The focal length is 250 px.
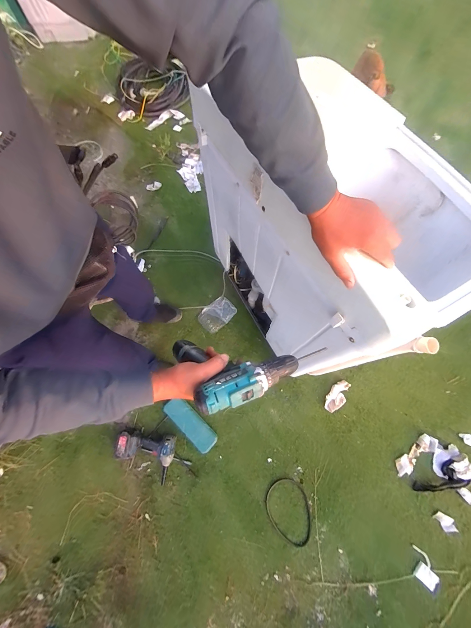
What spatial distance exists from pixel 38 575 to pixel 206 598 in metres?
0.712

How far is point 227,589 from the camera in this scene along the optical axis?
1.035 meters

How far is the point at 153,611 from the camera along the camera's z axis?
1.005 metres

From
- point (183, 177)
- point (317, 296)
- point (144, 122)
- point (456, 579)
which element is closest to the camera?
point (317, 296)

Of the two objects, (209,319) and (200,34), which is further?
(209,319)

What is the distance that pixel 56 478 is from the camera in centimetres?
114.2

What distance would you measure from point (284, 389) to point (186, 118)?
2.079 meters

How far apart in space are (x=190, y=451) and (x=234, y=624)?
679 mm

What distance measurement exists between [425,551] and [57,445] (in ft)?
5.643

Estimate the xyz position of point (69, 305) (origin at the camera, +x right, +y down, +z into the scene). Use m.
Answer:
(-0.323, -0.017, 0.480)

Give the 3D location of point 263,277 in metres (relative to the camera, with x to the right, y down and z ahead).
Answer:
(0.092, -0.120, 0.819)

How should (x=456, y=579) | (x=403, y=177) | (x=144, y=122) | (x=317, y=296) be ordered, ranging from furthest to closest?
1. (x=144, y=122)
2. (x=456, y=579)
3. (x=403, y=177)
4. (x=317, y=296)

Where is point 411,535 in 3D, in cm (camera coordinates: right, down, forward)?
(78.5, 98.4, 109.9)

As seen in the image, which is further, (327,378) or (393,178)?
(327,378)

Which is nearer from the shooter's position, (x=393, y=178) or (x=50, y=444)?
(x=393, y=178)

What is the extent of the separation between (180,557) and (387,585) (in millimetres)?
877

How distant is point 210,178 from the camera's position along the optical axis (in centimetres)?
83.1

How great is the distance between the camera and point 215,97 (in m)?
0.285

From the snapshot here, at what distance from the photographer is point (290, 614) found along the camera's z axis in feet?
3.360

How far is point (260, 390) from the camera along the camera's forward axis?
399 millimetres

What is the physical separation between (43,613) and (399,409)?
1789 mm

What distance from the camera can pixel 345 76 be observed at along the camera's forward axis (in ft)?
2.298

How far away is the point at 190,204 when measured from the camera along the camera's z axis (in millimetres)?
1664
